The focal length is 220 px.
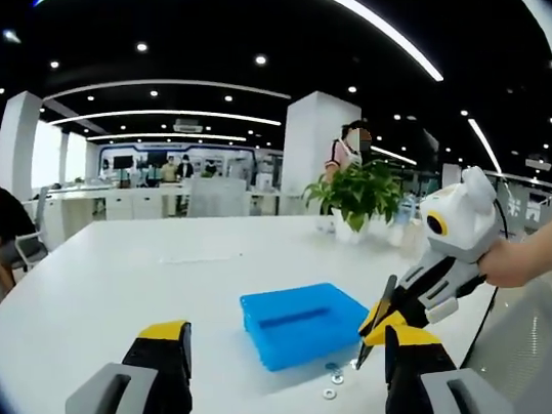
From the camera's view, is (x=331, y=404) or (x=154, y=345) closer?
(x=154, y=345)

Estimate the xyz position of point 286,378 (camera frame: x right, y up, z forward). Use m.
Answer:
(0.009, -0.207, 0.202)

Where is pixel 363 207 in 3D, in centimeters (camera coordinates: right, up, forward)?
(31.1, 0.0, 73.3)

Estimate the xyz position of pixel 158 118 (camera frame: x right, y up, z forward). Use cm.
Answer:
(-288.6, 218.1, 440.1)

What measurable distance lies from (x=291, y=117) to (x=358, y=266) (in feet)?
11.564

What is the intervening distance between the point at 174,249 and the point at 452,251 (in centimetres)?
67.6

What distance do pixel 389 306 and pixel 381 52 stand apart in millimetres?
2922

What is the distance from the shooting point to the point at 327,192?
2.672 feet

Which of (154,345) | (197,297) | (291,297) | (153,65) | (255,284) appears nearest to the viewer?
(154,345)

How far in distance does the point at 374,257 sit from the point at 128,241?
2.797 ft

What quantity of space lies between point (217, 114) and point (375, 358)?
199.32 inches

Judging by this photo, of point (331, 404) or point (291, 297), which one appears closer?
point (331, 404)

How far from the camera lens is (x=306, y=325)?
312 millimetres

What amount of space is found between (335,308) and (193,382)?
26.3 centimetres

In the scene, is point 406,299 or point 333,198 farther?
point 333,198

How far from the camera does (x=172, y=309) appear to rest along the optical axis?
0.321 m

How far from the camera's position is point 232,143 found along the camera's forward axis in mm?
5167

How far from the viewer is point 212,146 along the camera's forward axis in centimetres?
496.4

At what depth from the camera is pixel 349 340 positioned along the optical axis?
25.6 centimetres

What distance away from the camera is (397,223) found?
77.1 cm

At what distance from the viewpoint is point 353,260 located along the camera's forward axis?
0.625 m

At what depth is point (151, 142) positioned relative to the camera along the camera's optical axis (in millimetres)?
4547

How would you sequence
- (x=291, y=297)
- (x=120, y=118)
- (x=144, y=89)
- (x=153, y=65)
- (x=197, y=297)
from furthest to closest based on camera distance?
1. (x=120, y=118)
2. (x=144, y=89)
3. (x=153, y=65)
4. (x=197, y=297)
5. (x=291, y=297)
